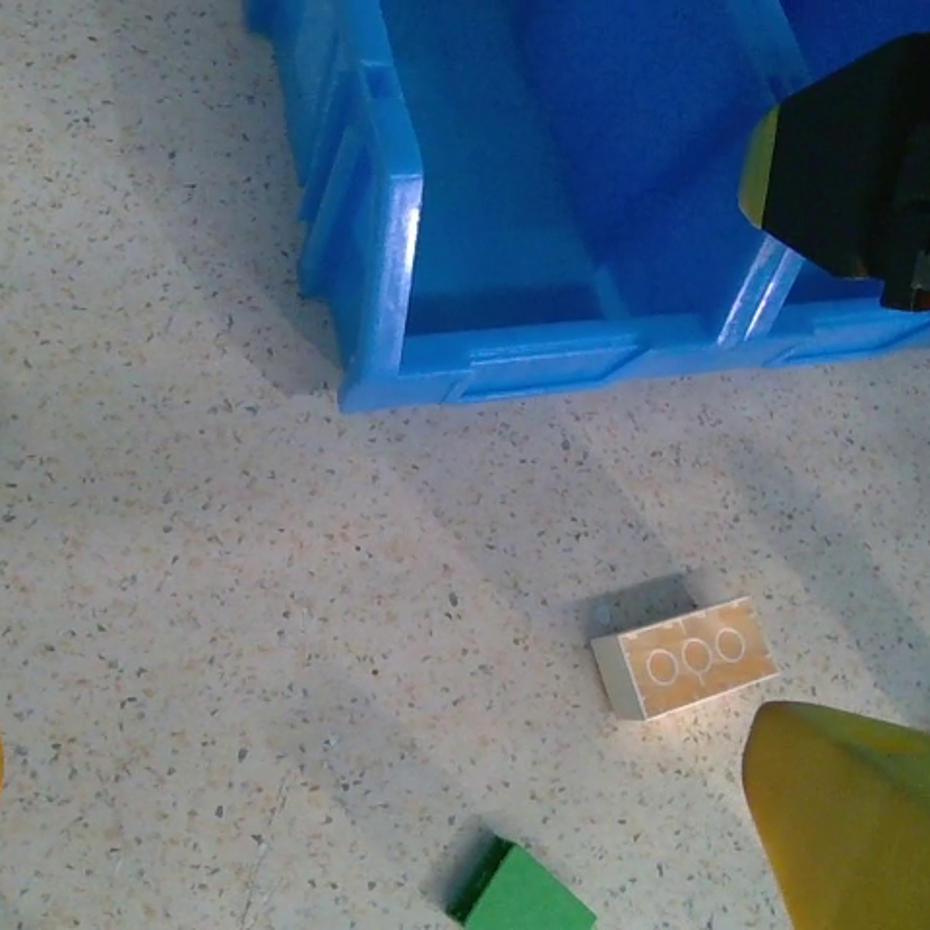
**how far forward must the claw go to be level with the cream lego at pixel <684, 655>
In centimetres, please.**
15.3 cm

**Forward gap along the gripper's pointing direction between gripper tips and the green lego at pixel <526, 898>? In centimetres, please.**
8.9 cm

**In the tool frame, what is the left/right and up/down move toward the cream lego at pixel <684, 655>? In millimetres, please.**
right 119 mm, then down 119 mm

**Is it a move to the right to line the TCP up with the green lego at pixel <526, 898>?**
yes

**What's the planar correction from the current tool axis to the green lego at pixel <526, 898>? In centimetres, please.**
right 5.3 cm, then down 16.8 cm

